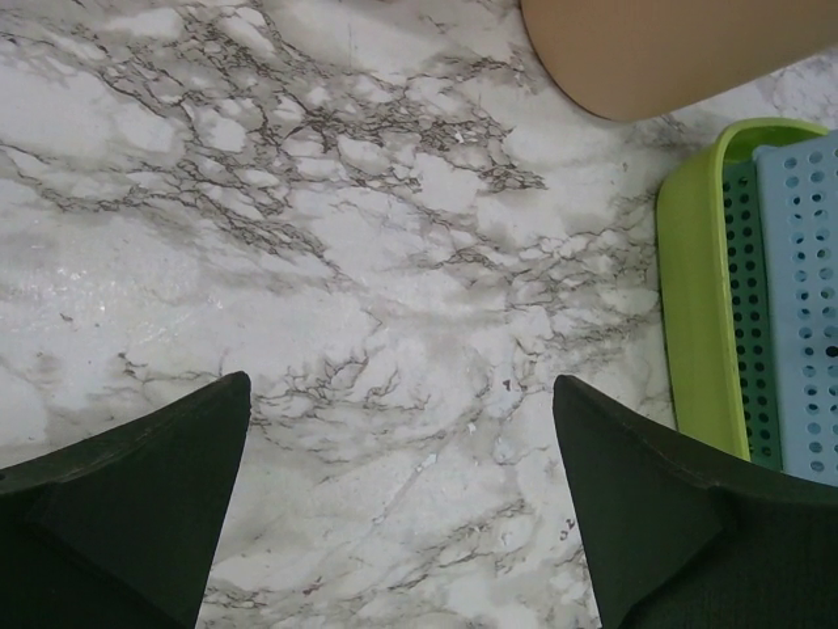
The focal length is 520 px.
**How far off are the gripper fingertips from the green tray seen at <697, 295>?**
Around 15.3 in.

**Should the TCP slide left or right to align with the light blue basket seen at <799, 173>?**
Right.

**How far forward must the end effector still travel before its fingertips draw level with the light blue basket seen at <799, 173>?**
Around 10.2 in.

